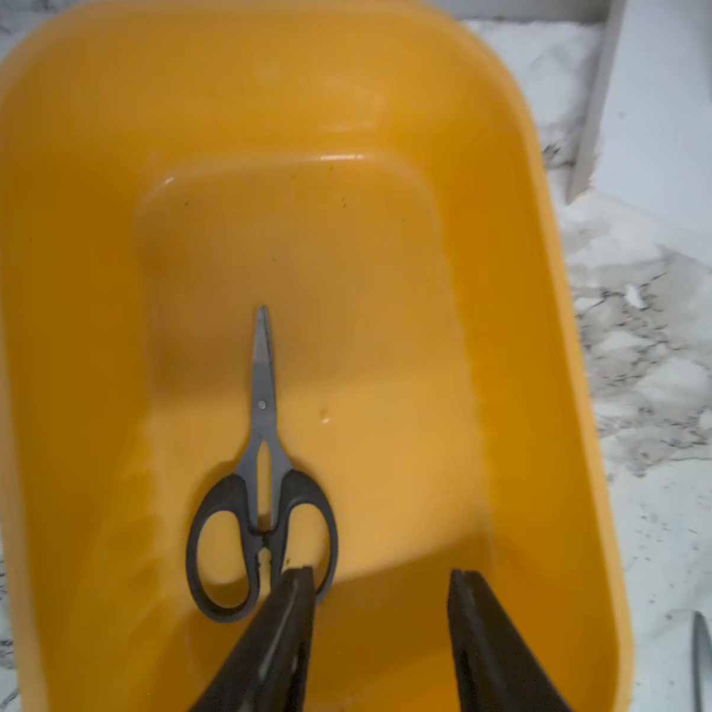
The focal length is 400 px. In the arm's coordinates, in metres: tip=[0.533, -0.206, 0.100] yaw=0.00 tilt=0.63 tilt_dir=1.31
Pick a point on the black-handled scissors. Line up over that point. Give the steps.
Black-handled scissors: at (297, 490)
Spot straight below the gripper: (343, 509)
Gap right in the picture: about -0.020 m
Gap up in the picture: about 0.008 m
Picture right, in the arm's axes = (cos(yaw), sin(yaw)) = (cos(0.00), sin(0.00)) = (1.000, 0.000)
Picture up, in the arm's axes = (-sin(yaw), cos(yaw)) = (0.000, 1.000)
Move = gap right * picture right + gap up * picture up = -0.020 * (1.000, 0.000) + 0.008 * (0.000, 1.000) = (-0.020, 0.008) m
New position = tip + move = (0.533, -0.206) + (-0.020, 0.008) = (0.513, -0.198) m
Length of the move = sqrt((-0.020)^2 + 0.008^2) = 0.022 m
Lined up already (within 0.02 m)? 0.022 >= 0.02, so no
